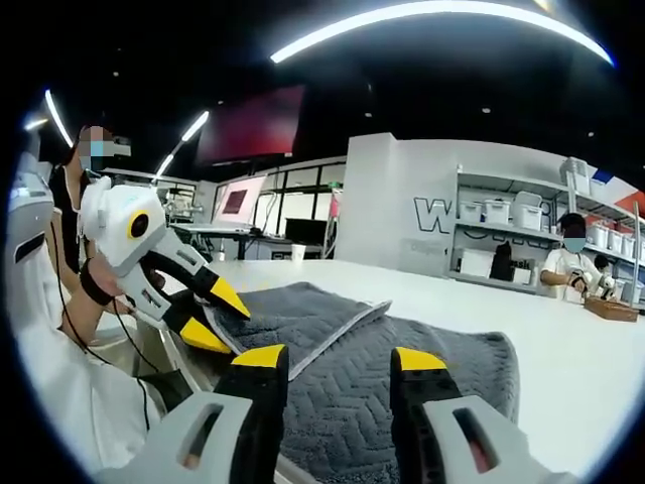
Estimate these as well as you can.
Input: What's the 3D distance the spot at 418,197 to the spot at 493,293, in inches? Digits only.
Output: 89.5
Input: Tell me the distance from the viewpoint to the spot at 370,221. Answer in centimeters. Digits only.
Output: 289.4
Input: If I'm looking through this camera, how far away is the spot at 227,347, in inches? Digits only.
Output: 6.3
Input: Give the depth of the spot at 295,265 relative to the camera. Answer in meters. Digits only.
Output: 0.900
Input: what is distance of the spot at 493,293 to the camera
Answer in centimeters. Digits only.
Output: 73.4
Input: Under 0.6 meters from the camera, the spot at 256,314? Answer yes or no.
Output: Yes
